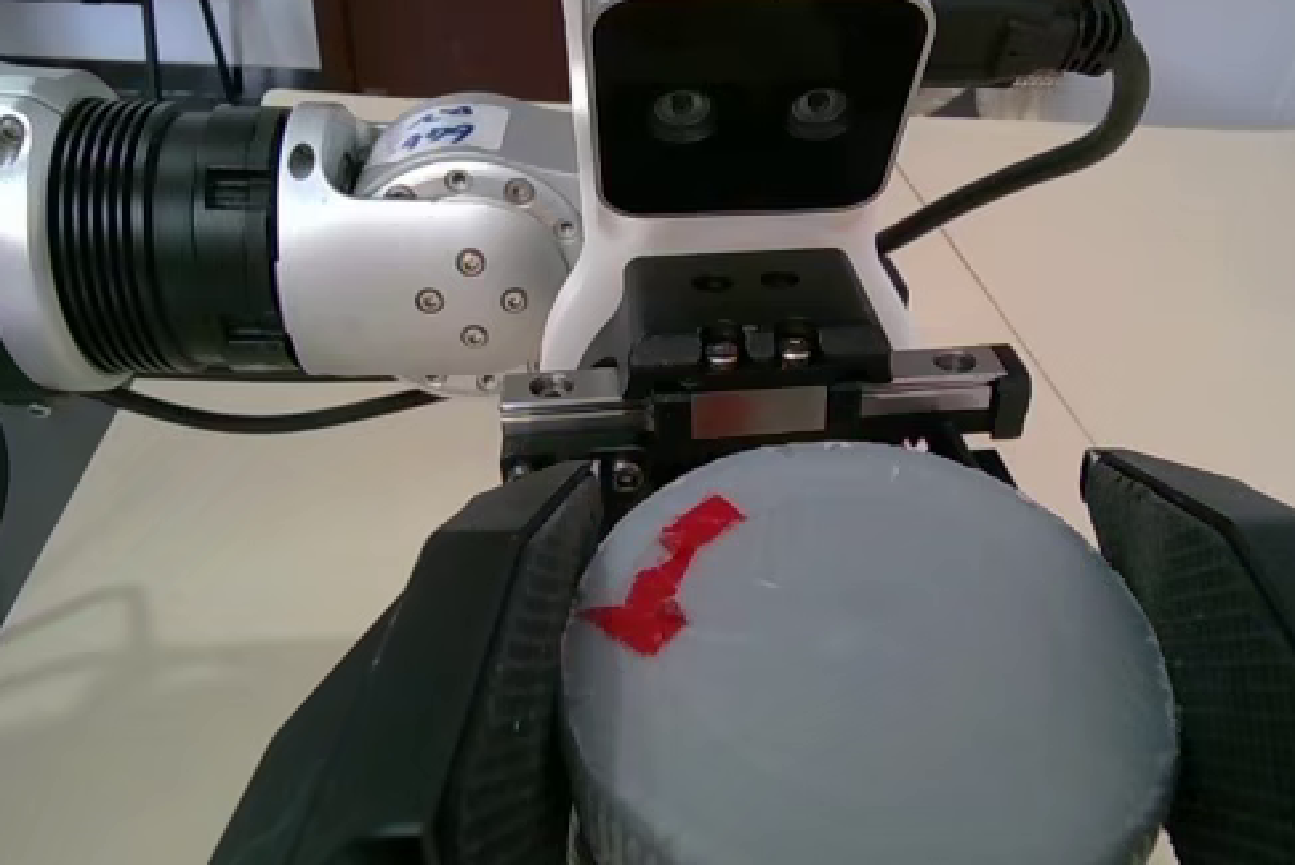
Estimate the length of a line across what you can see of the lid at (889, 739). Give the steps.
Actual span: about 4.4 cm
Opposite edges: (567, 739), (1176, 739)
Span in pixels = 1176 - 567 = 609 px
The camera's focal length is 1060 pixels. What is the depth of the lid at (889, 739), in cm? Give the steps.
Distance = focal length * actual span / span in pixels = 1060 * 4.4 / 609 = 7.7 cm
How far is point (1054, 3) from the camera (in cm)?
15.2
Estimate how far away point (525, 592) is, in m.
0.075
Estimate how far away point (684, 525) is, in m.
0.090
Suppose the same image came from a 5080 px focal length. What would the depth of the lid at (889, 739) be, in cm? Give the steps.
Distance = focal length * actual span / span in pixels = 5080 * 4.4 / 609 = 36.7 cm
